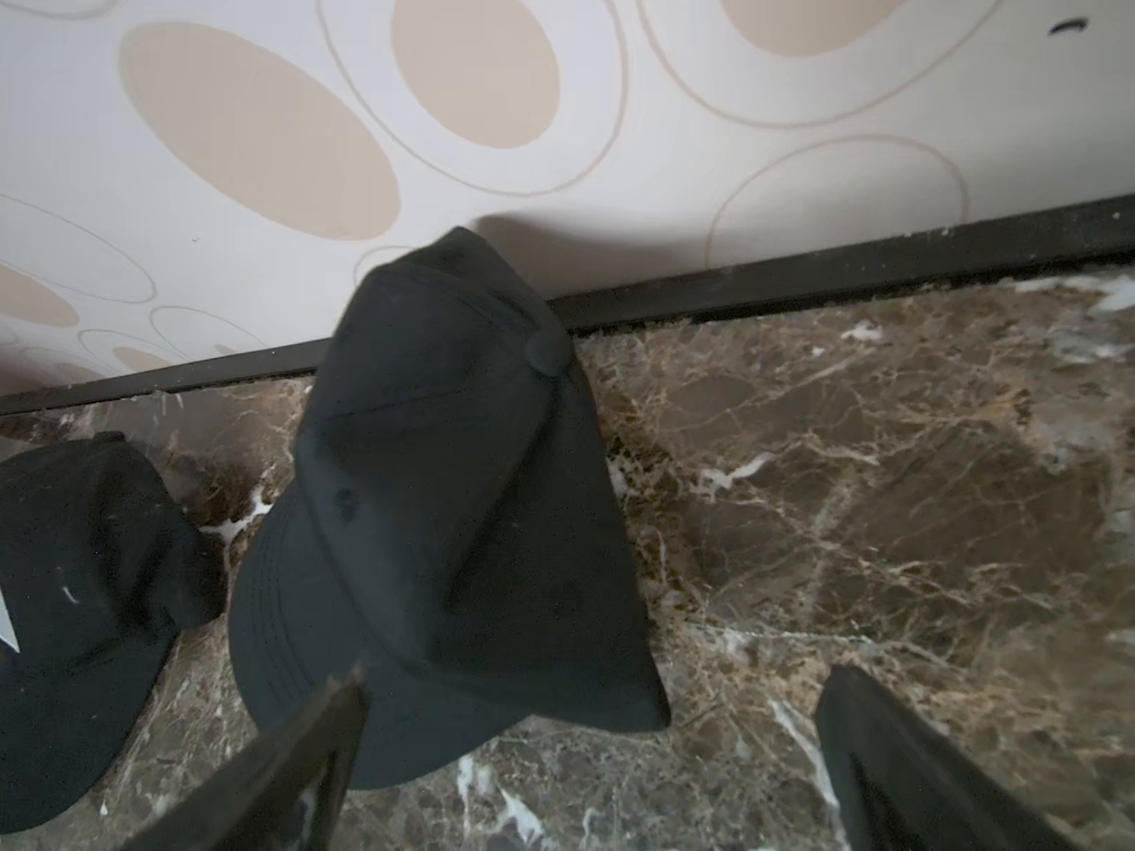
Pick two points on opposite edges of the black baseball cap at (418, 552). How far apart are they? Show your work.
Actual size: about 17.0 cm
Endpoints: (357, 290), (466, 752)
Size in pixels = sqrt((466 - 357)^2 + (752 - 290)^2) = 475 px
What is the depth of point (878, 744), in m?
0.078
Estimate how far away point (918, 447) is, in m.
0.159
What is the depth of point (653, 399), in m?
0.204
